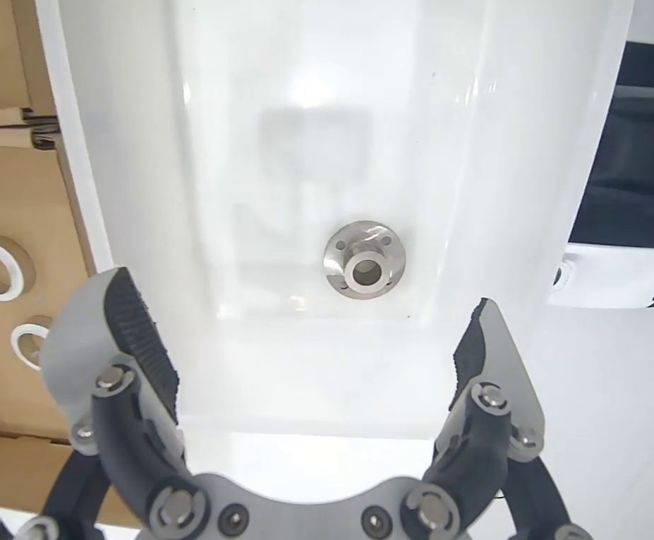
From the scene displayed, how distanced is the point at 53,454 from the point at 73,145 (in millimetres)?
344

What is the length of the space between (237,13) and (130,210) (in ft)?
0.442

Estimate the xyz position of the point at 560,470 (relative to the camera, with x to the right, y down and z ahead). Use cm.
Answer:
(95.1, 81.2, 133.3)

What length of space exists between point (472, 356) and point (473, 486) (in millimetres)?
44

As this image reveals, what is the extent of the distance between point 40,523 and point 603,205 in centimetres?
74.5

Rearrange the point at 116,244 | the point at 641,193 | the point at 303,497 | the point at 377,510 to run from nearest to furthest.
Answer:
1. the point at 377,510
2. the point at 116,244
3. the point at 303,497
4. the point at 641,193

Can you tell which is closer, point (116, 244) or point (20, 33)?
point (20, 33)

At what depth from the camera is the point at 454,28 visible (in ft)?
0.622

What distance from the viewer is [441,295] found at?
25.4 cm

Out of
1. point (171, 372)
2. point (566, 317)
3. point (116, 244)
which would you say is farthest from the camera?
point (566, 317)

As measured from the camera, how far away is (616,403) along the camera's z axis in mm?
1198

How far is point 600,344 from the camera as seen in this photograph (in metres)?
1.085

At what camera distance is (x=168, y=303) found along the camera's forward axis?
0.815 feet

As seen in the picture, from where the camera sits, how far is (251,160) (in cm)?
21.3

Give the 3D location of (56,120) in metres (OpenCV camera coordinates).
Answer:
(-0.135, -0.075, 0.157)

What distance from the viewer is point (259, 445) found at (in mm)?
312

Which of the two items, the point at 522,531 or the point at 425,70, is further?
the point at 425,70

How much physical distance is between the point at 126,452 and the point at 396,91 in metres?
0.213

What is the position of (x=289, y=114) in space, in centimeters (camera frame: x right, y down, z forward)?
(-2.2, -9.3, 20.4)

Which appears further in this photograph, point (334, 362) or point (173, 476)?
point (334, 362)

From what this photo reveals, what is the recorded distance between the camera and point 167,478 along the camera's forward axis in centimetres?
6.1

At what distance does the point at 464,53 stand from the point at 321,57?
0.080m

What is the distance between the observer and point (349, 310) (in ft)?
0.844
